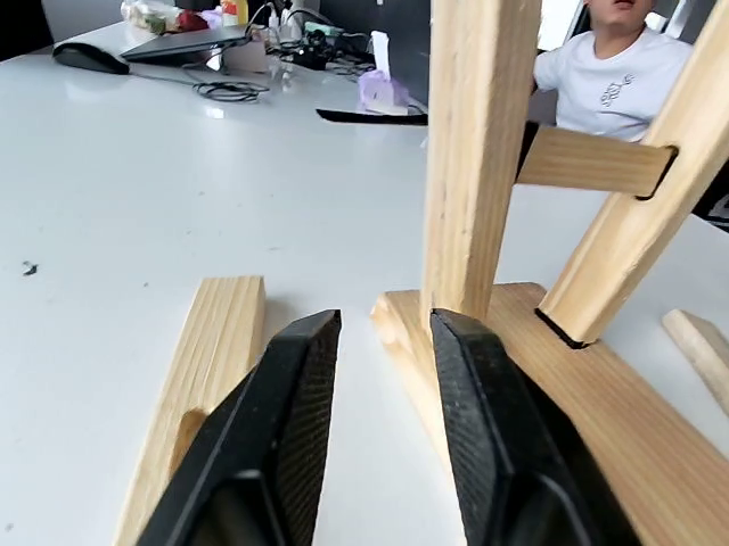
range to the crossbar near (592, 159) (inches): 6.1
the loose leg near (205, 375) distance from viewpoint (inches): 6.0
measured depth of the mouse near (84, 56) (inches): 21.0
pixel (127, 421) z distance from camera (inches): 5.8
